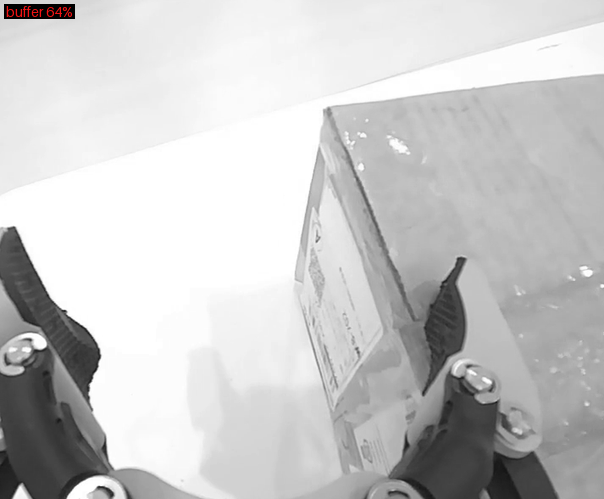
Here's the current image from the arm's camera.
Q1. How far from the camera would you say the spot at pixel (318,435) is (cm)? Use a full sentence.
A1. Along the camera's viewing axis, the spot at pixel (318,435) is 26.0 centimeters out.

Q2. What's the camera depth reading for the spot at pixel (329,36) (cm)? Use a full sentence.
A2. Relative to the camera, the spot at pixel (329,36) sits at a depth of 152.2 centimeters.

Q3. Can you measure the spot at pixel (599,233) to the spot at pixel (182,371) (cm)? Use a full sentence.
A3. The Euclidean distance from the spot at pixel (599,233) to the spot at pixel (182,371) measures 23.6 centimeters.

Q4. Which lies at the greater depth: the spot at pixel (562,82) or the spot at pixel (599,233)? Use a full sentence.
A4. Comparing the spot at pixel (562,82) with the spot at pixel (599,233), the object at greater depth is the spot at pixel (562,82).

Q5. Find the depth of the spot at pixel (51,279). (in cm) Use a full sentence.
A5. The spot at pixel (51,279) sits 28.9 centimeters from the camera.

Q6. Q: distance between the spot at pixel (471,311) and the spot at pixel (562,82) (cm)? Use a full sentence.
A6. The 3D distance between the spot at pixel (471,311) and the spot at pixel (562,82) comes to 14.5 centimeters.

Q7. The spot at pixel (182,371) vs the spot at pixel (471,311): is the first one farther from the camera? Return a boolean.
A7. true

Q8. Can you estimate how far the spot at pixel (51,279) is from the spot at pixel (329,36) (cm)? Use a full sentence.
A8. The distance of the spot at pixel (329,36) from the spot at pixel (51,279) is about 151.0 centimeters.

